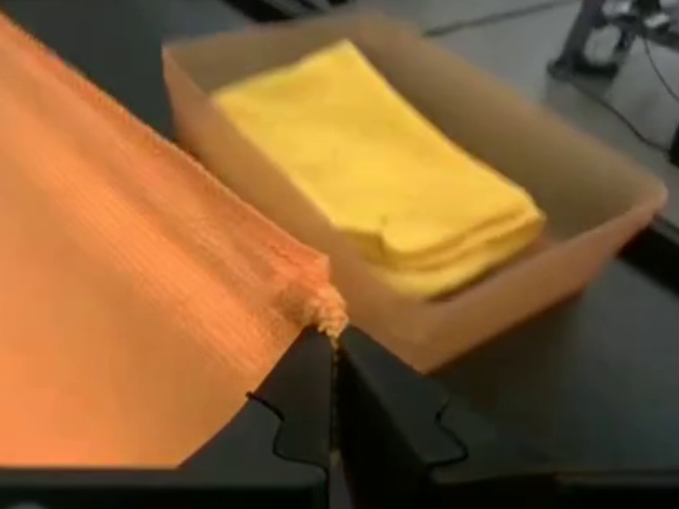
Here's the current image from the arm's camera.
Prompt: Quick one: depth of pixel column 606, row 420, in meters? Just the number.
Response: 0.281

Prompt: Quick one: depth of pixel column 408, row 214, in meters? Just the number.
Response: 0.328

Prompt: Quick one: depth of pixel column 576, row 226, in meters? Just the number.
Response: 0.337

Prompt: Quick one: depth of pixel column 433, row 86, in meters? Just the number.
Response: 0.394

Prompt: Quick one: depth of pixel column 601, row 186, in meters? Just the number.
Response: 0.323

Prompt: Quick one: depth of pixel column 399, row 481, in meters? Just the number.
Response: 0.067

